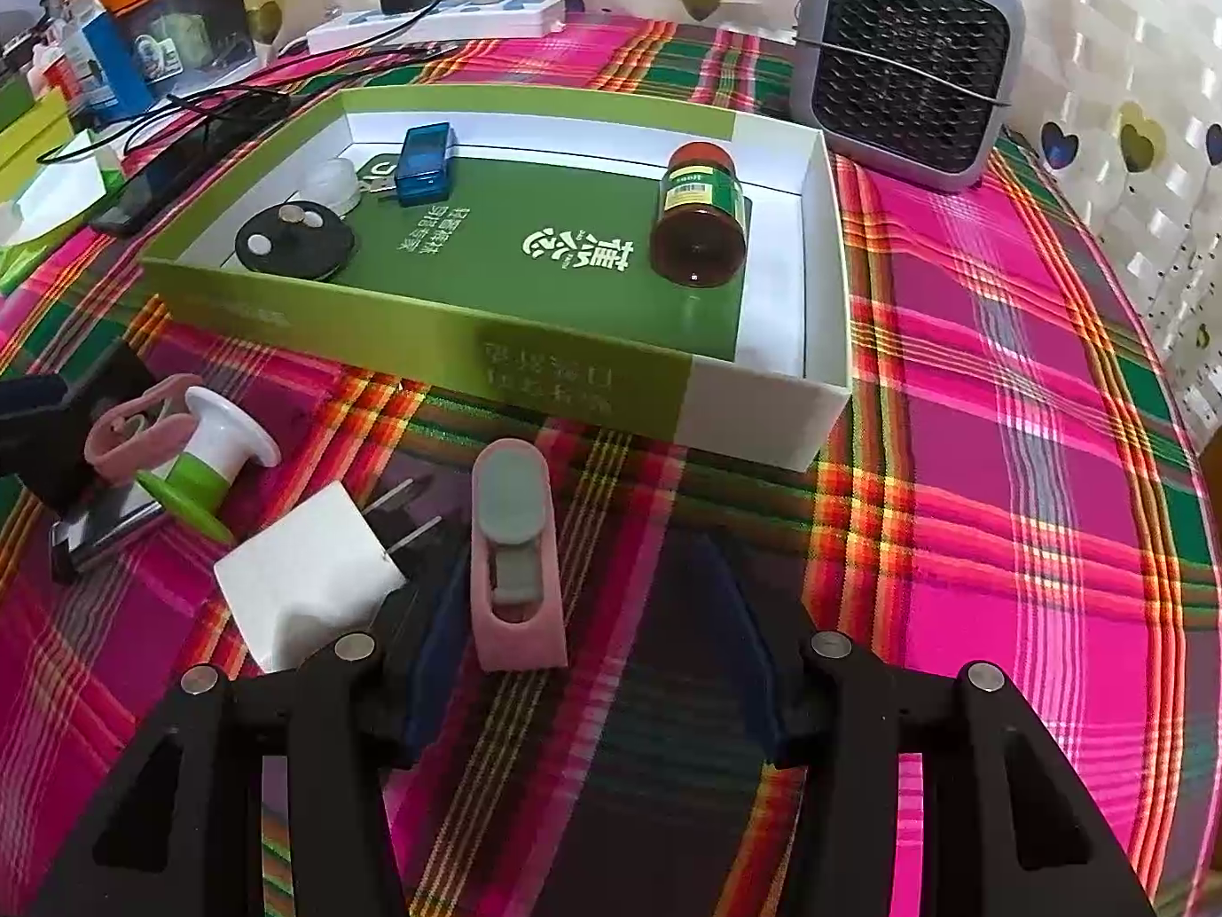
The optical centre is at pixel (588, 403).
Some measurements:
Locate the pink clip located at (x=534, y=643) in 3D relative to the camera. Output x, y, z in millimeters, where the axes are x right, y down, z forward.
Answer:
(-10, 48, 101)
